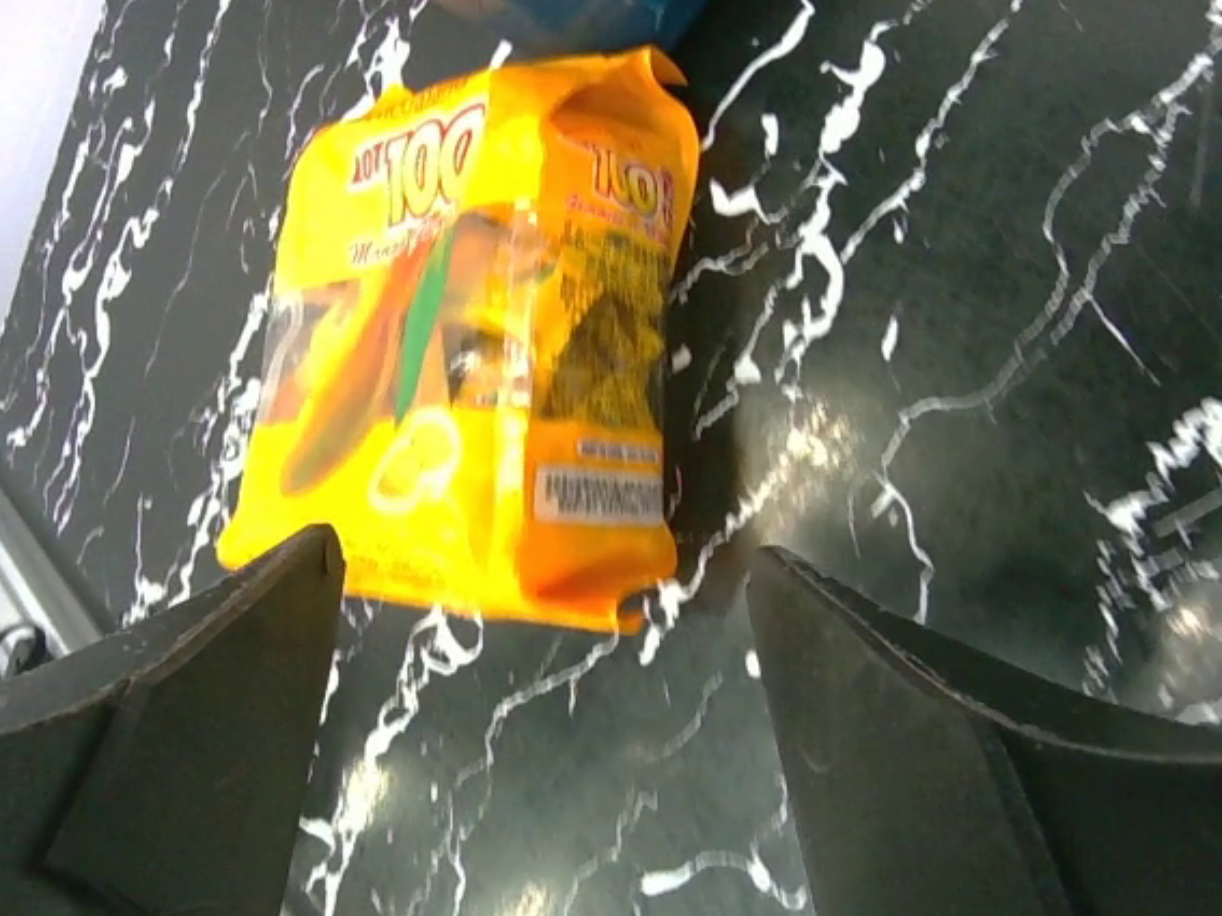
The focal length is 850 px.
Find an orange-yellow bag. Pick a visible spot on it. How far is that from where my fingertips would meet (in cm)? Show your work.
Where the fingertips would meet: pixel (535, 565), depth: about 14.9 cm
Orange-yellow bag: pixel (481, 231), depth: about 20.8 cm
Forward = object depth - fingertip depth = 20.8 - 14.9 = 5.9 cm
Right of the fingertips: about -1.4 cm
Down from the fingertips: about -7.4 cm
Straight-line distance = sqrt(forward^2 + right^2 + down^2) = sqrt(5.9^2 + (-1.4)^2 + (-7.4)^2) = 9.6 cm
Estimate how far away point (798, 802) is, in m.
0.122
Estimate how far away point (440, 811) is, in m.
0.298
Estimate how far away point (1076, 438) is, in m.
0.194
